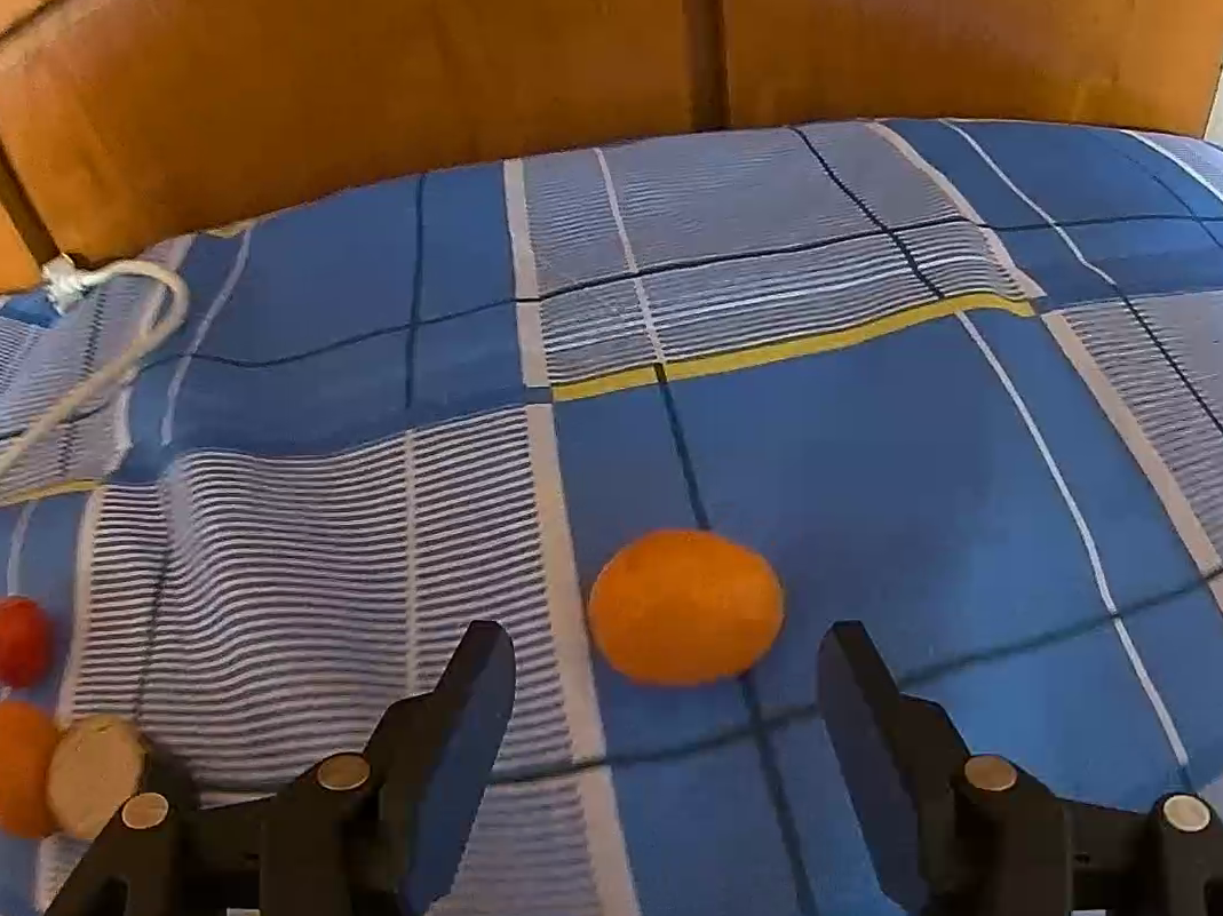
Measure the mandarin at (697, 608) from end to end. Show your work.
Actual size ≈ 4.1 cm
Edge pixels: (586, 608), (785, 608)
Size in pixels = 785 - 586 = 199 px
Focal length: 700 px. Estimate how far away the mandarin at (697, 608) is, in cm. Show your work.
Depth = focal length × actual size / size in pixels = 700 × 4.1 / 199 = 14.4 cm
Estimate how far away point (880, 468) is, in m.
0.176
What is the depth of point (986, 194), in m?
0.257
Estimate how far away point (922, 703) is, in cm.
8.7
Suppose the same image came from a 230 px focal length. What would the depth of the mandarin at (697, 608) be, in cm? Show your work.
Depth = focal length × actual size / size in pixels = 230 × 4.1 / 199 = 4.7 cm
